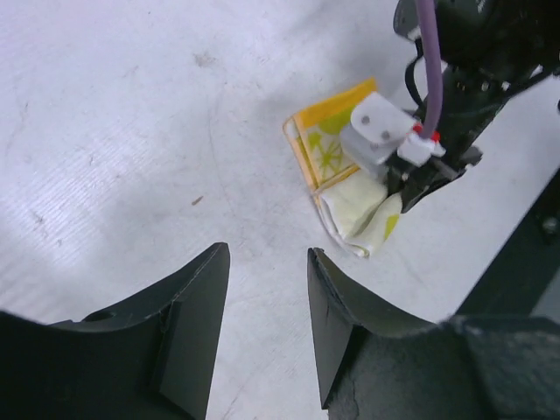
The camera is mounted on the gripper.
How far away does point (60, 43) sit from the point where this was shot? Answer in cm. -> 26.6
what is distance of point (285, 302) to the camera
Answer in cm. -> 35.7
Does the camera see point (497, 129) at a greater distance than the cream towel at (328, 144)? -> yes
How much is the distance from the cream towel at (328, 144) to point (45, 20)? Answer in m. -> 0.262
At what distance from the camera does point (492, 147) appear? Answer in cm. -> 48.3
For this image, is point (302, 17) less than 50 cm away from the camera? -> yes
